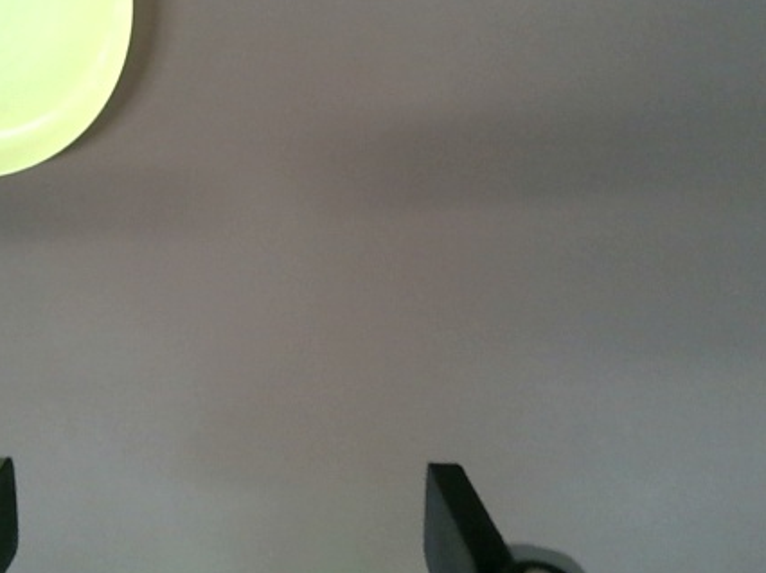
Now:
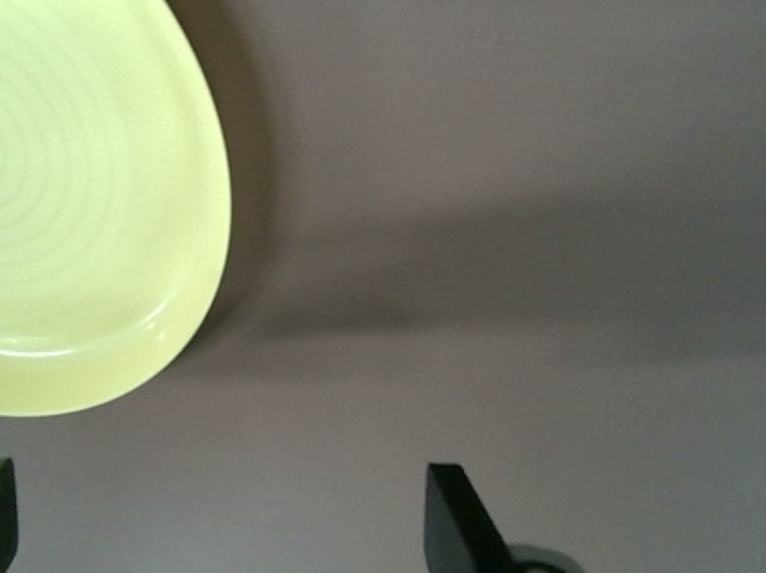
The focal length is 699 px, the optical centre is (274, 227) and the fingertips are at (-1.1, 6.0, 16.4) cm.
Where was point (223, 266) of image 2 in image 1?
[119, 75]
